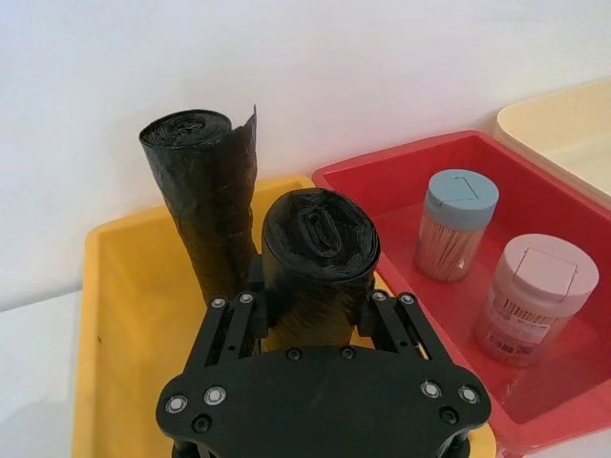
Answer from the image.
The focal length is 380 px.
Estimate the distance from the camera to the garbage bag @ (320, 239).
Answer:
13.8 cm.
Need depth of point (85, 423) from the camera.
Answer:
18.0 cm.
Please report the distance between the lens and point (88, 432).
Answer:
17.6 cm.
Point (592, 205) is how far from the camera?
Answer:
27.3 cm.
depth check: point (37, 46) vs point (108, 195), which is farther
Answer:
Point (108, 195).
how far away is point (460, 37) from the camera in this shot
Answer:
32.3 cm.
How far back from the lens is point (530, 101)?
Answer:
38.8 cm.
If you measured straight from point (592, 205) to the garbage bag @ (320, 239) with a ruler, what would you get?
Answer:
24.6 cm.
